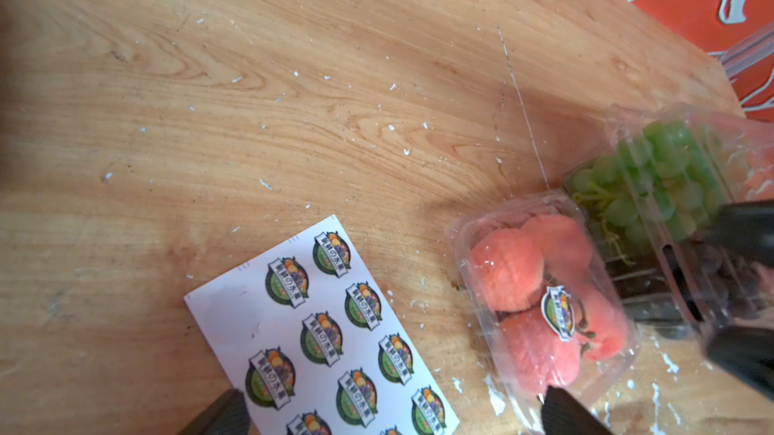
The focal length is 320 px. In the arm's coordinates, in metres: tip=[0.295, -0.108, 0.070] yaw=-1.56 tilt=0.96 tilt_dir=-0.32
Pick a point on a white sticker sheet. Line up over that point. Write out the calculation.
White sticker sheet: pixel (324, 358)
Where the gripper would land: (338, 394)
Error right in the picture ≈ -0.008 m
Error up in the picture ≈ 0.014 m
Picture right, in the arm's axes = (cos(yaw), sin(yaw)) = (cos(-1.56), sin(-1.56)) = (0.011, -1.000)
Picture up, in the arm's axes = (-sin(yaw), cos(yaw)) = (1.000, 0.011)
Move = error right * picture right + error up * picture up = -0.008 * (0.011, -1.000) + 0.014 * (1.000, 0.011) = (0.014, 0.008) m
Target = tip + move = (0.295, -0.108) + (0.014, 0.008) = (0.309, -0.100) m
Distance to move = sqrt(0.014^2 + 0.008^2) = 0.016 m
Lined up already (within 0.02 m)? 0.016 < 0.02, so yes
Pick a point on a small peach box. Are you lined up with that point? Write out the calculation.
Small peach box: pixel (521, 265)
Where the gripper would land: (338, 394)
Error right in the picture ≈ 0.090 m
Error up in the picture ≈ 0.058 m
Picture right, in the arm's axes = (cos(yaw), sin(yaw)) = (cos(-1.56), sin(-1.56)) = (0.011, -1.000)
Picture up, in the arm's axes = (-sin(yaw), cos(yaw)) = (1.000, 0.011)
Move = error right * picture right + error up * picture up = 0.090 * (0.011, -1.000) + 0.058 * (1.000, 0.011) = (0.059, -0.089) m
Target = tip + move = (0.295, -0.108) + (0.059, -0.089) = (0.354, -0.197) m
Distance to move = sqrt(0.059^2 + (-0.089)^2) = 0.107 m
Lined up (within 0.02 m)? 0.107 >= 0.02, so no
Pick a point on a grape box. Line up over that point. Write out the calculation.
Grape box: pixel (660, 190)
Where the gripper would land: (338, 394)
Error right in the picture ≈ 0.186 m
Error up in the picture ≈ 0.108 m
Picture right, in the arm's axes = (cos(yaw), sin(yaw)) = (cos(-1.56), sin(-1.56)) = (0.011, -1.000)
Picture up, in the arm's axes = (-sin(yaw), cos(yaw)) = (1.000, 0.011)
Move = error right * picture right + error up * picture up = 0.186 * (0.011, -1.000) + 0.108 * (1.000, 0.011) = (0.110, -0.185) m
Target = tip + move = (0.295, -0.108) + (0.110, -0.185) = (0.405, -0.293) m
Distance to move = sqrt(0.110^2 + (-0.185)^2) = 0.215 m
Lined up already (within 0.02 m)? 0.215 >= 0.02, so no
